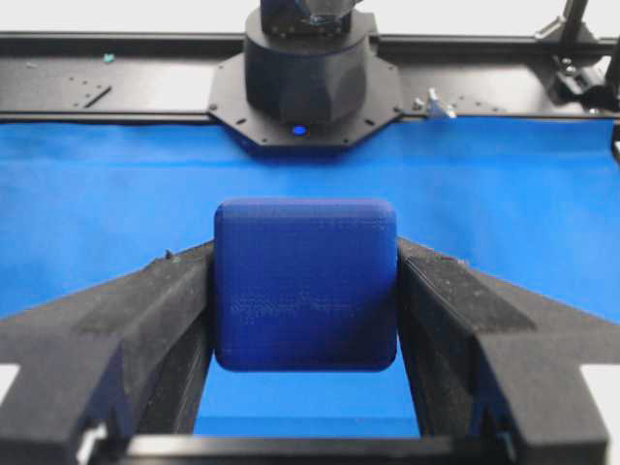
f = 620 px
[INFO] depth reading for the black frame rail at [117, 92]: 699 mm
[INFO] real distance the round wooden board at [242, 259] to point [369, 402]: not in frame
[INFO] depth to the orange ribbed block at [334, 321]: no orange ribbed block in this image
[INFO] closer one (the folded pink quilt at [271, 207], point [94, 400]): not in this picture
